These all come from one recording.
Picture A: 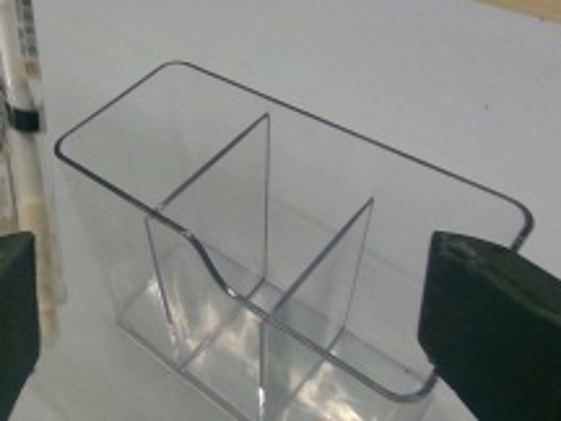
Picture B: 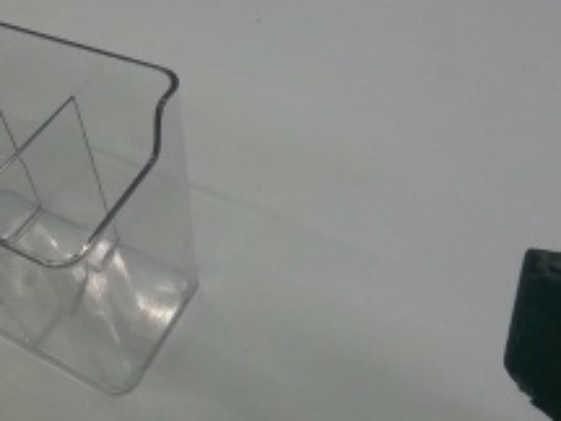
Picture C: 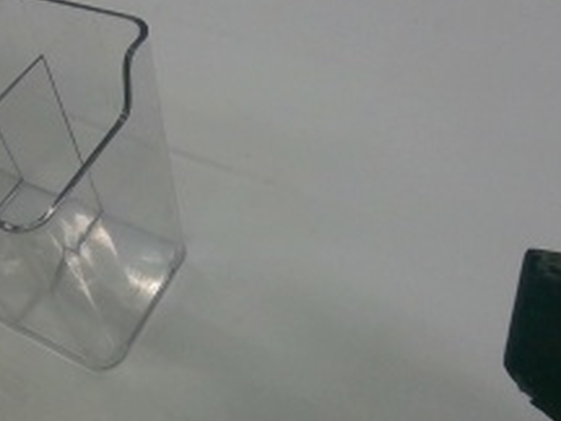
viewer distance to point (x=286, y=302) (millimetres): 206
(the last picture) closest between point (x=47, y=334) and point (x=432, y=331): point (x=47, y=334)
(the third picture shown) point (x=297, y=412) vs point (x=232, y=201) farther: point (x=232, y=201)
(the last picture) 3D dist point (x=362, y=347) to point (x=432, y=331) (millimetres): 25
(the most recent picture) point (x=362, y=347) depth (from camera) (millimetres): 198
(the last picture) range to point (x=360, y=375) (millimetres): 191
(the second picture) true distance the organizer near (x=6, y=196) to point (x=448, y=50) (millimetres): 251
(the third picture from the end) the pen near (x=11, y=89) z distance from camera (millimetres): 117
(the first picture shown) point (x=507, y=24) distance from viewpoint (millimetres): 407
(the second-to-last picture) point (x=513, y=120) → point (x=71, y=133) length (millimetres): 211
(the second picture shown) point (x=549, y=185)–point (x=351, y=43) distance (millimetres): 129
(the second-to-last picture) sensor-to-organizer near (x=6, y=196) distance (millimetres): 162
